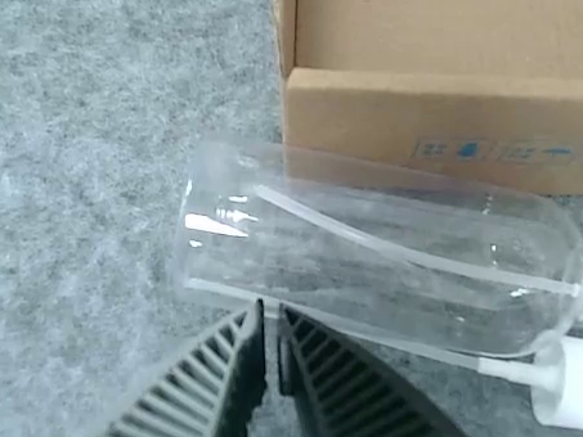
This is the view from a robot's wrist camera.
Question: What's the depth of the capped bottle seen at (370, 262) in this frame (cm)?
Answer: 15.0

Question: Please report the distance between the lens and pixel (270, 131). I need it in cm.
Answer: 17.9

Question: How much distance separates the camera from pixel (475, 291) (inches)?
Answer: 5.7

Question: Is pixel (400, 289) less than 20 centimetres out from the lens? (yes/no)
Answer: yes

